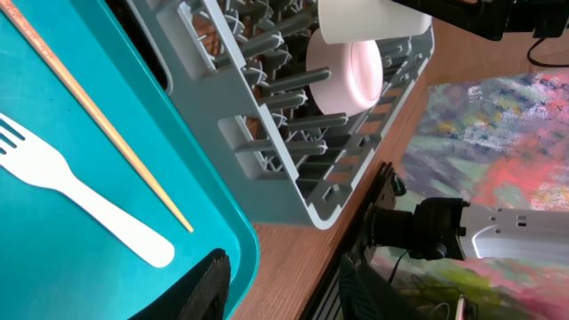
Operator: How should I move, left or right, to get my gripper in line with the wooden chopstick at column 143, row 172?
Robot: left
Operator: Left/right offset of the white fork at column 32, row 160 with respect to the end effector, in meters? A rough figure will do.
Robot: left 0.16 meters
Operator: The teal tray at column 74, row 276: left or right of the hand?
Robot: left
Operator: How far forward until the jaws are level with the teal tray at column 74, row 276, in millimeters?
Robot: roughly 73 millimeters
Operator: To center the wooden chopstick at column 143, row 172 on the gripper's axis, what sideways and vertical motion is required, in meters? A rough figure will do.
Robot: left 0.11 meters, then down 0.04 meters
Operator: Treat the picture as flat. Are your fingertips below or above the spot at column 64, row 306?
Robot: above
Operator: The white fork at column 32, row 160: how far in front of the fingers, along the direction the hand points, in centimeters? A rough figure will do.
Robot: roughly 9 centimeters
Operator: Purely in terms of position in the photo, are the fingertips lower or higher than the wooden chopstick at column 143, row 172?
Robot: lower
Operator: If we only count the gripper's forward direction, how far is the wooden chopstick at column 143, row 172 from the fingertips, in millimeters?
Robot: roughly 135 millimeters
